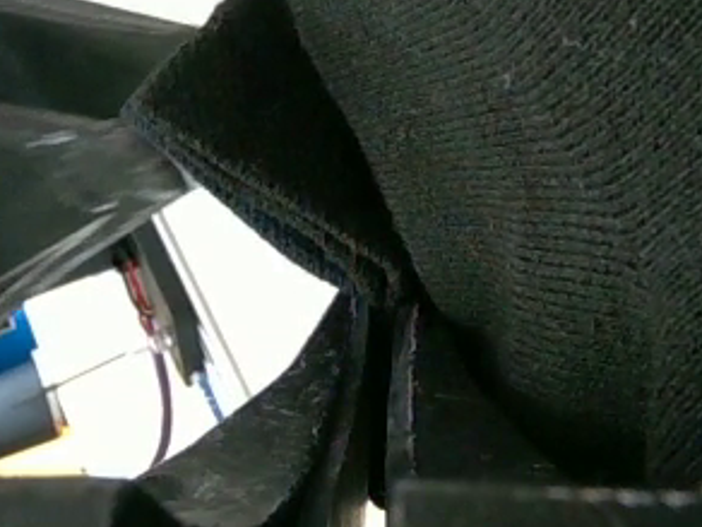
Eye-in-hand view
Operator: Quick one: depth of point (397, 8)?
Options: 4.5 inches | 1.0 inches | 2.1 inches | 0.5 inches
Robot: 4.5 inches
Operator: At what distance from the camera does point (659, 234) appear?
Options: 3.4 inches | 5.4 inches
Robot: 3.4 inches
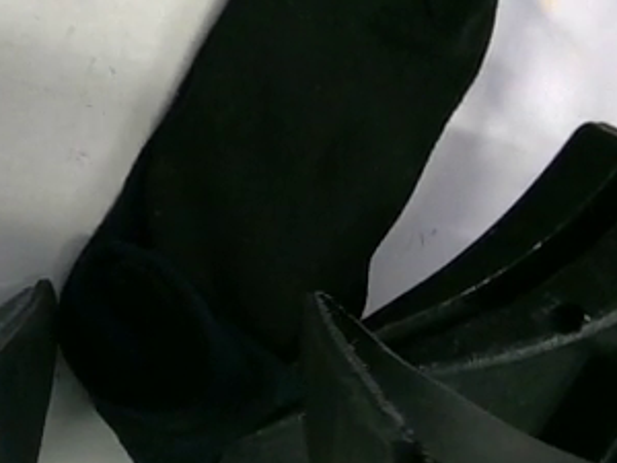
Operator: Quick one: depth of point (356, 357)?
Options: 4.3 inches | 2.7 inches
Robot: 4.3 inches
Operator: At what distance from the camera does point (120, 46) appear?
Options: 8.8 inches | 5.9 inches | 3.9 inches
Robot: 5.9 inches
